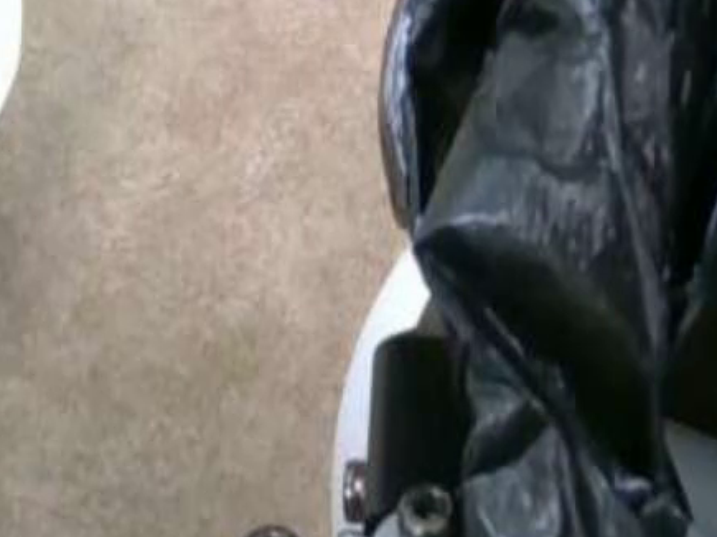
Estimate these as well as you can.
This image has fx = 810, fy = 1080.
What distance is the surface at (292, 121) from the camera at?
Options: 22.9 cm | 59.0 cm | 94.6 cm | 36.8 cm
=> 59.0 cm
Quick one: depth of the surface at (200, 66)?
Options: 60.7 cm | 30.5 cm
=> 60.7 cm
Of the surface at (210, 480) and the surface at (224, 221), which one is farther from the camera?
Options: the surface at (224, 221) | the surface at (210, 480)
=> the surface at (224, 221)
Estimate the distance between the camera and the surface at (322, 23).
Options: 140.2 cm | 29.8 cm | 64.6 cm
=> 64.6 cm
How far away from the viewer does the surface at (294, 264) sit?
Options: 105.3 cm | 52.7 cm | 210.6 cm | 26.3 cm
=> 52.7 cm
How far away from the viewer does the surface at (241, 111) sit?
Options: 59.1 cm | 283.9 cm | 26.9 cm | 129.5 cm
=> 59.1 cm
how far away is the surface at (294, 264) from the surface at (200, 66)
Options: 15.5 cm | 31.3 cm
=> 15.5 cm
